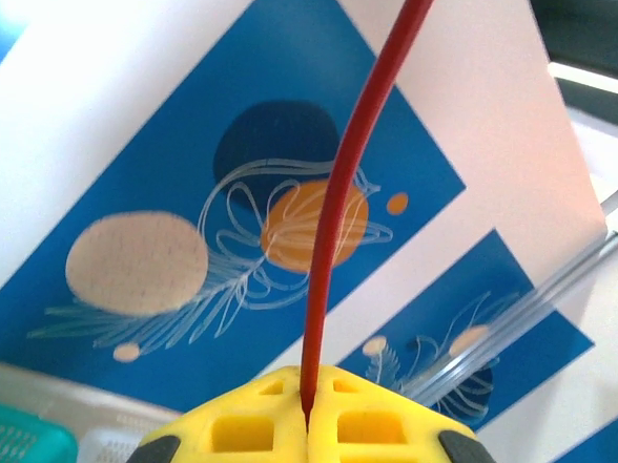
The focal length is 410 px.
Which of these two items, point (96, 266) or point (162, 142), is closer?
point (162, 142)

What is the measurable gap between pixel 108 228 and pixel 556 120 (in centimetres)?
65.9

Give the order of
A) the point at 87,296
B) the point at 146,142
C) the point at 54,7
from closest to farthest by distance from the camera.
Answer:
the point at 54,7 < the point at 146,142 < the point at 87,296

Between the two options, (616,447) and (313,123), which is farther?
(616,447)

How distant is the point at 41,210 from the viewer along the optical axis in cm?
44.5

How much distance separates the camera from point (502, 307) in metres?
0.882

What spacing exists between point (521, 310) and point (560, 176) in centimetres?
31.3

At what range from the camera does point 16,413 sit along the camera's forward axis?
525 millimetres

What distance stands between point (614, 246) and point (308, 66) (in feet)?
2.492

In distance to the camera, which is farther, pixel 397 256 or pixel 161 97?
pixel 397 256

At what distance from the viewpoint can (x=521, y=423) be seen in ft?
2.646

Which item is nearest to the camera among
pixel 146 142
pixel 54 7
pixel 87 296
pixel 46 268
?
pixel 54 7

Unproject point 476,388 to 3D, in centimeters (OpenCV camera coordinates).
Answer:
(36.1, 34.0, 88.8)

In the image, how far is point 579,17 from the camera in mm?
2625

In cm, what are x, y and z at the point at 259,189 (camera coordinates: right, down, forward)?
(-6.3, -5.3, 52.5)

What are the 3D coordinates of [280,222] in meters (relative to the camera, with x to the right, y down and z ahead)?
(-0.039, -0.013, 0.563)

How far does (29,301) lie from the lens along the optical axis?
499mm

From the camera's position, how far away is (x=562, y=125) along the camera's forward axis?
0.651 metres

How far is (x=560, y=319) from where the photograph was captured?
33.80 inches

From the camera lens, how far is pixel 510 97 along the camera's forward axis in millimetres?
584

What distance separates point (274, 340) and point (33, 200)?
0.412m

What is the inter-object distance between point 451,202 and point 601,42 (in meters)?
2.540

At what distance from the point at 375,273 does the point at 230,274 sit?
0.244 meters
